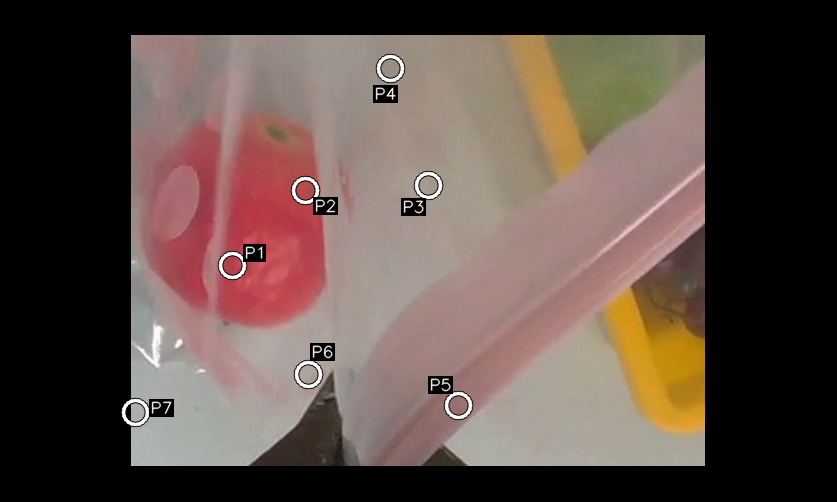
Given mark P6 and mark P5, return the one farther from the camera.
Mark P6.

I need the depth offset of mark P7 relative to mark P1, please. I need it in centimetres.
4.9 cm.

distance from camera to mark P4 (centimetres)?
32.0 cm.

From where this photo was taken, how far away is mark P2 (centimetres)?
29.7 cm.

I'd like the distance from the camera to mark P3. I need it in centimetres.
32.9 cm.

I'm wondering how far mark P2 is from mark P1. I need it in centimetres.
4.4 cm.

